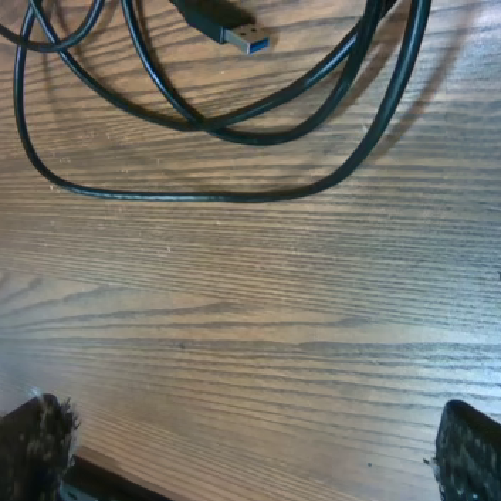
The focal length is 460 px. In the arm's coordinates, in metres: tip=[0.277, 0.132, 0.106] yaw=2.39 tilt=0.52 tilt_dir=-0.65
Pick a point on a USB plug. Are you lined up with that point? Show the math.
USB plug: pixel (217, 26)
Going straight down, the gripper lands at: (405, 224)
Offset right in the image ≈ -0.080 m
Offset up in the image ≈ 0.071 m
Image right, in the arm's axes = (cos(yaw), sin(yaw)) = (cos(2.39), sin(2.39)) = (-0.731, 0.683)
Image up, in the arm's axes = (-sin(yaw), cos(yaw)) = (-0.683, -0.731)
Move = offset right × image right + offset up × image up = -0.080 × (-0.731, 0.683) + 0.071 × (-0.683, -0.731) = (0.010, -0.107) m
Target = tip + move = (0.277, 0.132) + (0.010, -0.107) = (0.287, 0.025) m
Length of the move = √(0.010² + (-0.107)²) = 0.107 m
Lined up (within 0.02 m)? 0.107 ≥ 0.02, so no
